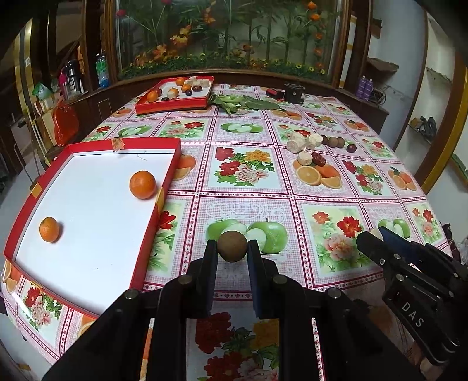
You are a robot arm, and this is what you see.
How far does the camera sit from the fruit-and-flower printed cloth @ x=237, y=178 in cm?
24.7
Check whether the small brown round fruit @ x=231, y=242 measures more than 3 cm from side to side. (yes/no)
No
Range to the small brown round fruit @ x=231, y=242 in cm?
11.1
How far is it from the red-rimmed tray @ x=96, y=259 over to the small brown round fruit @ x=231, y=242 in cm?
15.2
